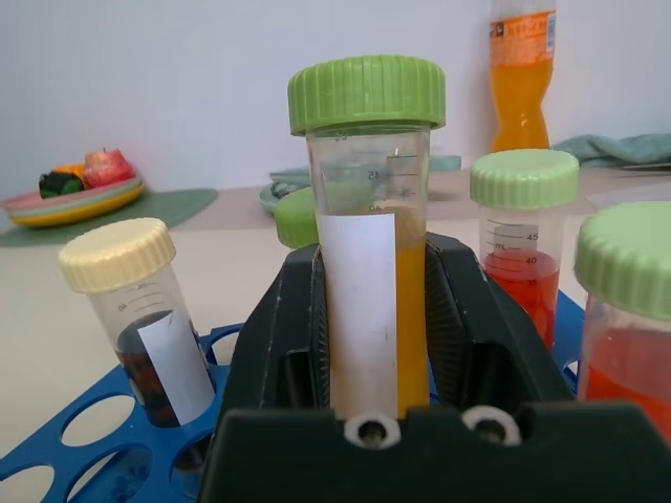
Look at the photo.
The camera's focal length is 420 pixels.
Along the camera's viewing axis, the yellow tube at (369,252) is 8.6 centimeters out.
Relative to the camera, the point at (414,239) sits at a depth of 9.0 centimeters.
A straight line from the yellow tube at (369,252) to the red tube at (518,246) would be 8.4 centimeters long.
